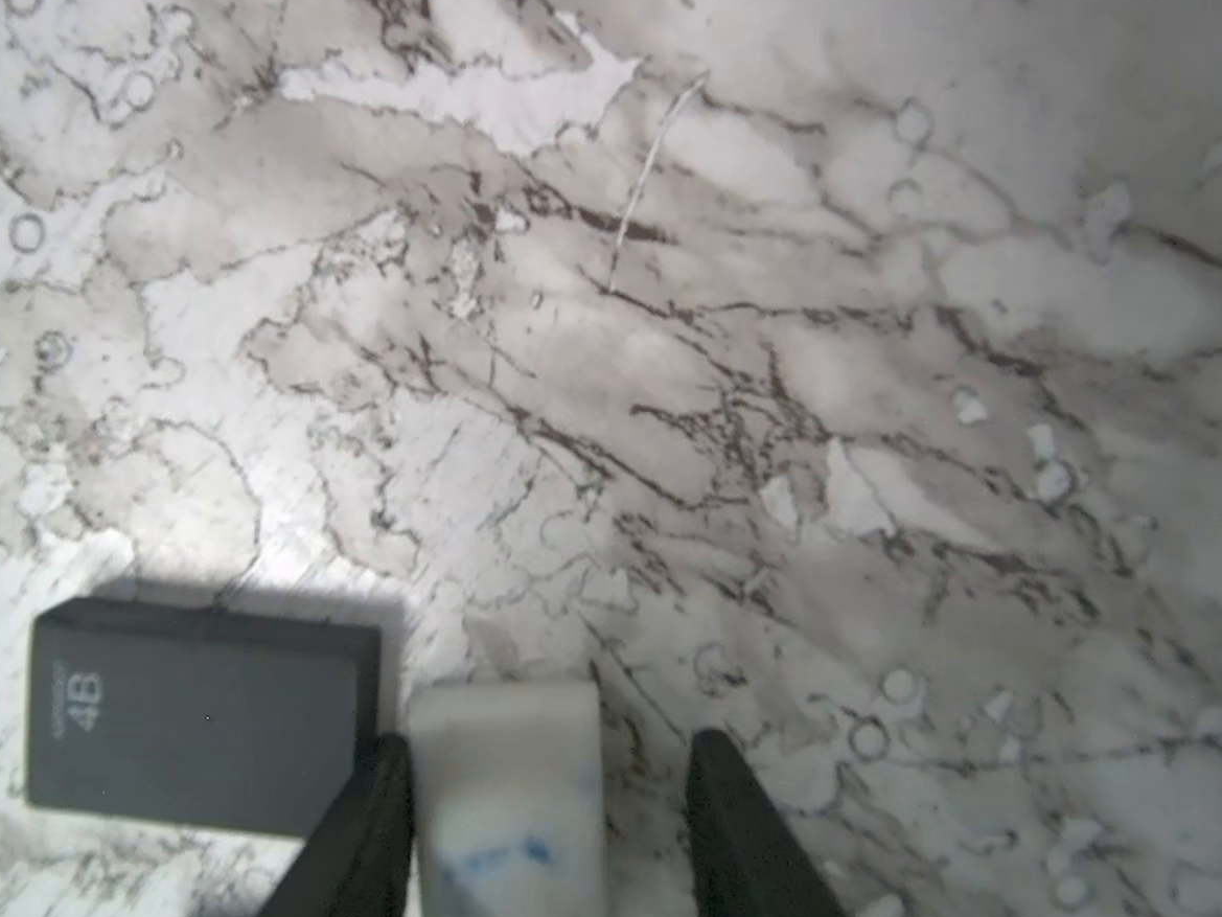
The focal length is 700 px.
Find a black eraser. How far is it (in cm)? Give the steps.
Position in the image: (198, 714)
Endpoints: (29, 701), (375, 734)
Size in pixels = sqrt((375 - 29)^2 + (734 - 701)^2) = 348 px
Real size ≈ 4.5 cm
Distance = focal length * real size / size in pixels = 700 * 4.5 / 348 = 9.1 cm
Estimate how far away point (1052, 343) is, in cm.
9.0
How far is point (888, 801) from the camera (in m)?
0.095
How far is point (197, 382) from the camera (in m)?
0.099
